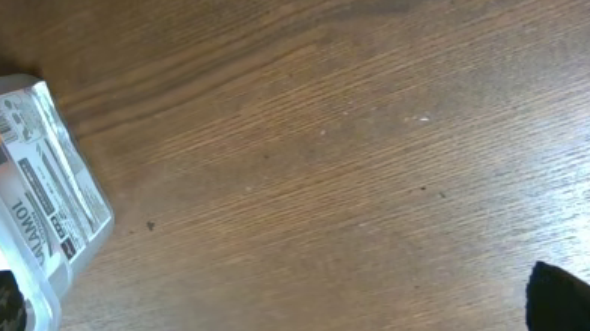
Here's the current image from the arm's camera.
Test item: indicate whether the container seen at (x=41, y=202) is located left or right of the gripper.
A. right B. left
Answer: B
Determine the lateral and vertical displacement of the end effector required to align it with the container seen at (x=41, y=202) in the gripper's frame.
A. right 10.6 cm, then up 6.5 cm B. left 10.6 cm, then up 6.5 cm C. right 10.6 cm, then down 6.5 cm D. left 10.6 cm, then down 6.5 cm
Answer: D
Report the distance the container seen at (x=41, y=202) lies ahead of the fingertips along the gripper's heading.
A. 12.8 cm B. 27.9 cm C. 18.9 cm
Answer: A
